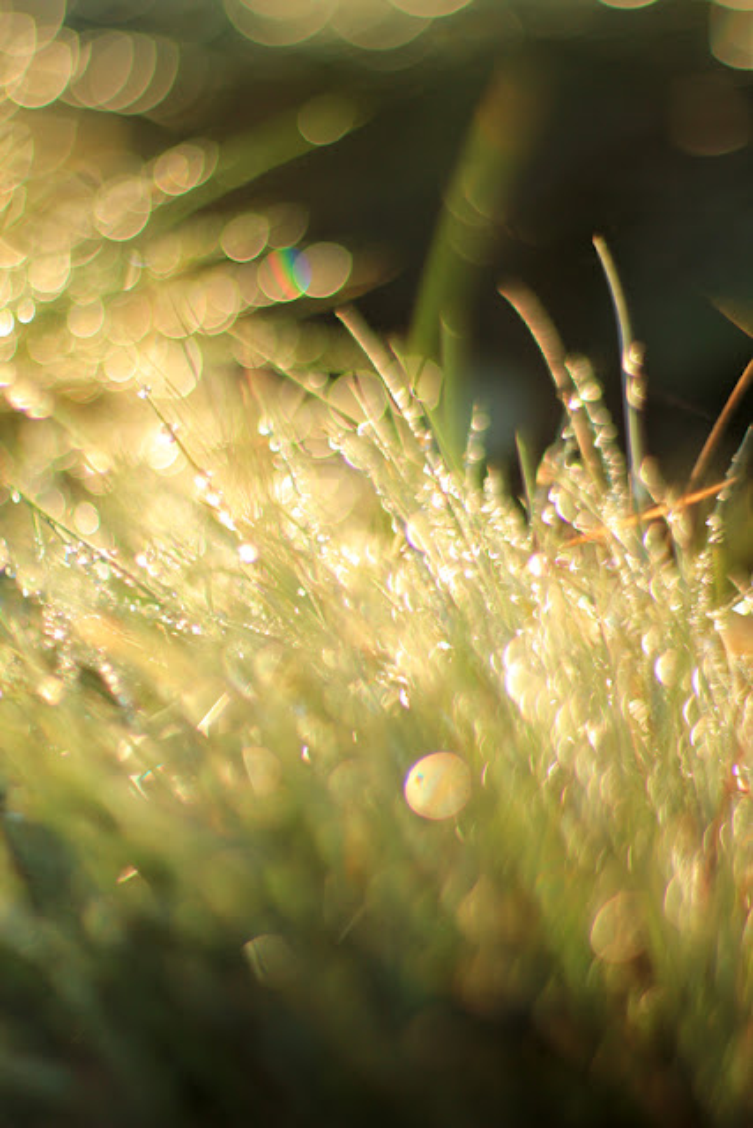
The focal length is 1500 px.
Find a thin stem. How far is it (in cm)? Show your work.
Position in the image: (628, 369)
Edge pixels: (596, 235), (646, 499)
Apparent size = √((646 - 596)² + (499 - 235)²) = 269 px
Physical size ≈ 3.2 cm
Distance = focal length · physical size / apparent size = 1500 · 3.2 / 269 = 17.8 cm
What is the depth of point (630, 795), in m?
0.137
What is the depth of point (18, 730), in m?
0.145
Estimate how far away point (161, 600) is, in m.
0.158
